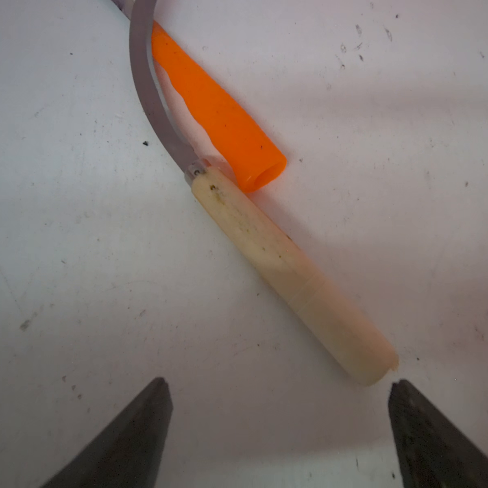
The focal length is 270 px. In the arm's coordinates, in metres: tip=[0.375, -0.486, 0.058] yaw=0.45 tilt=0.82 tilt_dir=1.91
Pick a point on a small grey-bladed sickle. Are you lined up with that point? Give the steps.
Small grey-bladed sickle: at (178, 148)
Going straight down, the gripper lands at: (266, 379)
Gap right in the image ~ -0.054 m
Gap up in the image ~ 0.116 m
Image right, in the arm's axes = (cos(yaw), sin(yaw)) = (cos(0.45), sin(0.45)) = (0.900, 0.435)
Image up, in the arm's axes = (-sin(yaw), cos(yaw)) = (-0.435, 0.900)
Move = gap right * image right + gap up * image up = -0.054 * (0.900, 0.435) + 0.116 * (-0.435, 0.900) = (-0.099, 0.081) m
Goal = tip + move = (0.375, -0.486) + (-0.099, 0.081) = (0.276, -0.405) m
Length of the move = sqrt((-0.099)**2 + 0.081**2) = 0.128 m
Lined up (within 0.02 m)? 0.128 >= 0.02, so no
